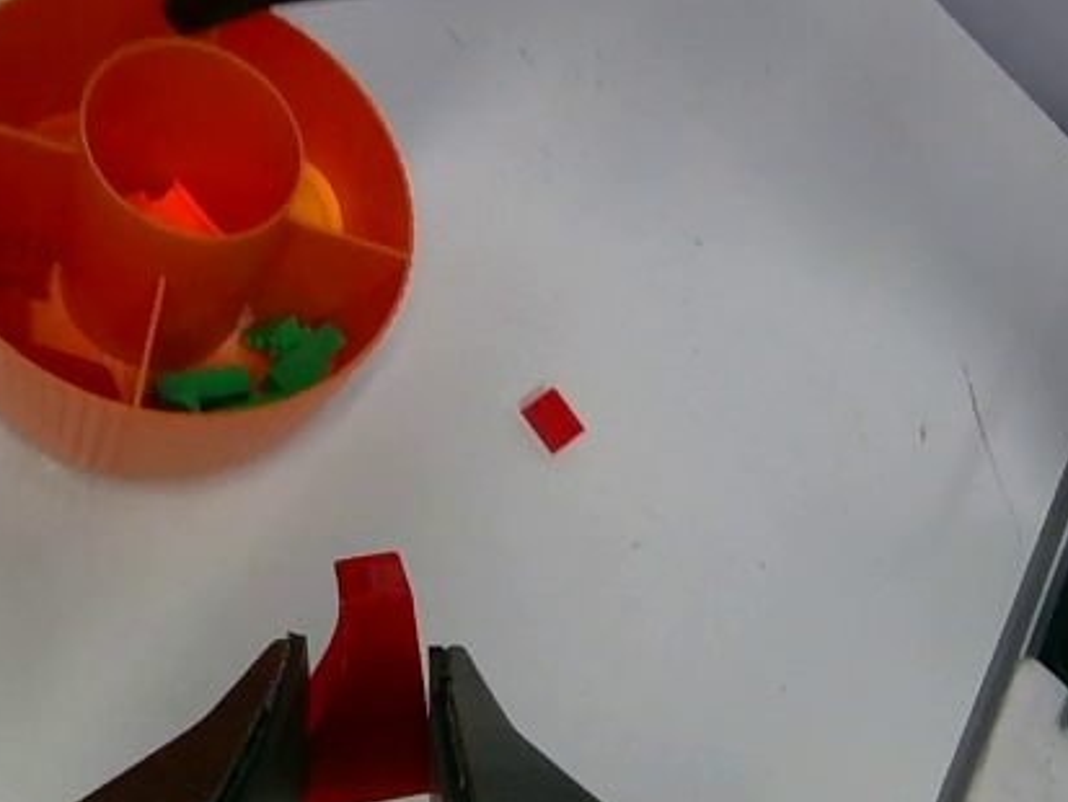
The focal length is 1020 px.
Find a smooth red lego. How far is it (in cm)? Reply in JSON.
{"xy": [554, 420], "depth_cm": 43.6}
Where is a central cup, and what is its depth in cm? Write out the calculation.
Pixel: (187, 153)
Endpoints: (163, 370), (203, 41)
Span in pixels = √((203 - 163)² + (370 - 41)²) = 331 px
Real span ≈ 10.3 cm
Distance from the camera = focal length · real span / span in pixels = 1020 · 10.3 / 331 = 31.7 cm
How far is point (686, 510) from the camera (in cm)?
46.0
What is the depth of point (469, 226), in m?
0.450
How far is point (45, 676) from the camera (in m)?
0.345
